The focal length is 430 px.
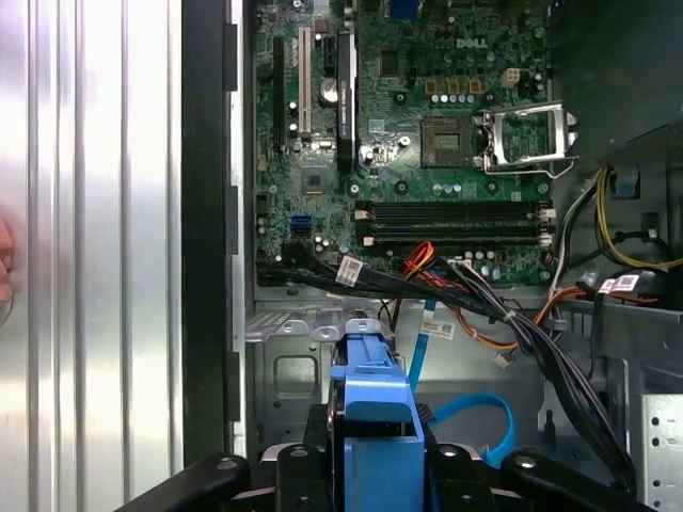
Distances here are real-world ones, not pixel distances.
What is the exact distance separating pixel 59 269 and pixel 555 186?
432 mm

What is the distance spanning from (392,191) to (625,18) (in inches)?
7.48

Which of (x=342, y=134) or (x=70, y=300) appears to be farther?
(x=70, y=300)

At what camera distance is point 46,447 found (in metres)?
0.358

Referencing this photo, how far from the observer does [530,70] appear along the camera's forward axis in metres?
0.352

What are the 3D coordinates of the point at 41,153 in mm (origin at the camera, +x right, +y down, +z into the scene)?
(-257, -93, 361)

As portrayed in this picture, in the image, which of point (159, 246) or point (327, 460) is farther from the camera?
point (159, 246)

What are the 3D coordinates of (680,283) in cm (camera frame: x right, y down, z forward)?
(27.7, 1.8, 34.0)

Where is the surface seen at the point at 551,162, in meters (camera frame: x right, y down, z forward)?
(0.168, -0.078, 0.333)

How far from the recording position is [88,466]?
1.178 ft

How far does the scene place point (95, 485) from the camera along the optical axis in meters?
0.359

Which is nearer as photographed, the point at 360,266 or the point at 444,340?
the point at 360,266

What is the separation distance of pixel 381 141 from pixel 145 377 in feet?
0.928

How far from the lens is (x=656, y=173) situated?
0.360 meters

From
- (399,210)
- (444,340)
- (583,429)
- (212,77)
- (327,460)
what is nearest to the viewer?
(327,460)

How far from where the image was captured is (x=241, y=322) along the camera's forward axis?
0.638 ft

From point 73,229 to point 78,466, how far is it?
0.203 meters

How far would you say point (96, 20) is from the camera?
0.365 metres

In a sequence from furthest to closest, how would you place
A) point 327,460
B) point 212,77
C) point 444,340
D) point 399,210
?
point 444,340
point 399,210
point 212,77
point 327,460

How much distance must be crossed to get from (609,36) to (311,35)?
0.722 ft

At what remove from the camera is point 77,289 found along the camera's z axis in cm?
36.1

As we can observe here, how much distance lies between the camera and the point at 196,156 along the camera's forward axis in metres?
0.188

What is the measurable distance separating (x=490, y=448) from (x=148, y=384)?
0.298 metres
